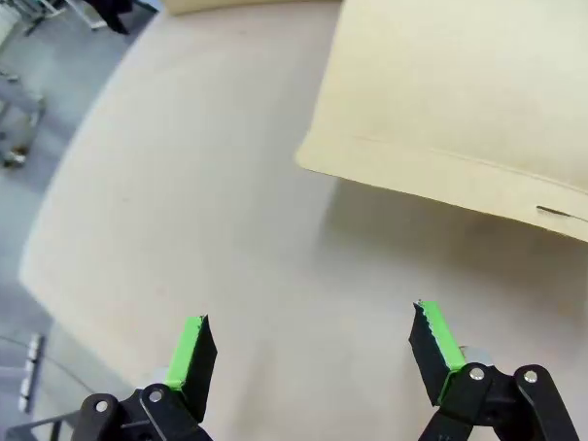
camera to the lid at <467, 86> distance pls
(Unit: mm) ~139 millimetres
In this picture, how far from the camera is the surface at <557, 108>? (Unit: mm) ~120 millimetres
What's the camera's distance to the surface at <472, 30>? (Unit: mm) ~146 millimetres
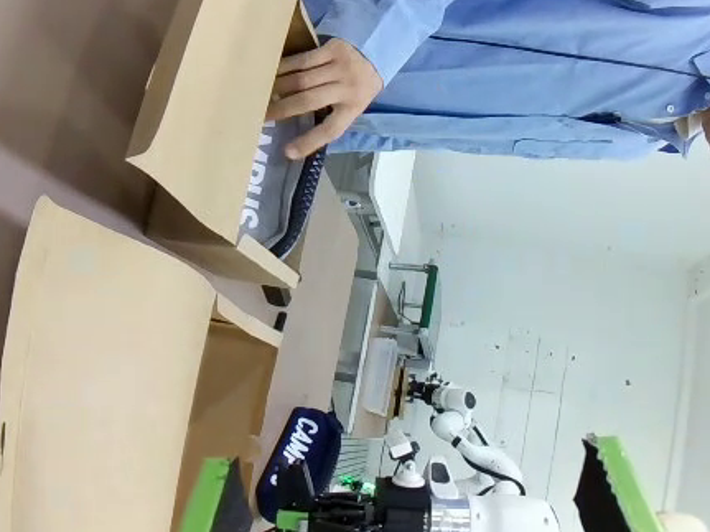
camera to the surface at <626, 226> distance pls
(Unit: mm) ~3341 millimetres
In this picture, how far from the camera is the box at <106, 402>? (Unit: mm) ~314 millimetres
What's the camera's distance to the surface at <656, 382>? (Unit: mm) ~3419 millimetres
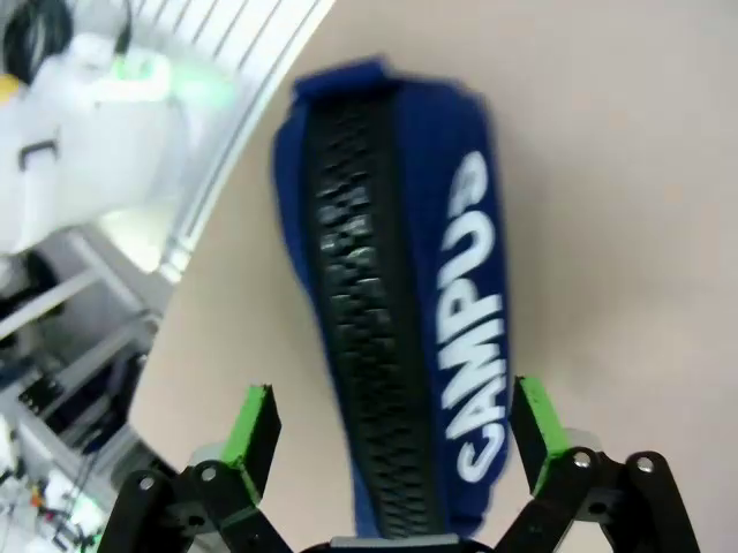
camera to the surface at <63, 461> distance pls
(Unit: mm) ~875 millimetres
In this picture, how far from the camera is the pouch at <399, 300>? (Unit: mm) ~104 millimetres
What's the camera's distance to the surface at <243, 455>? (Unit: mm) ~100 millimetres
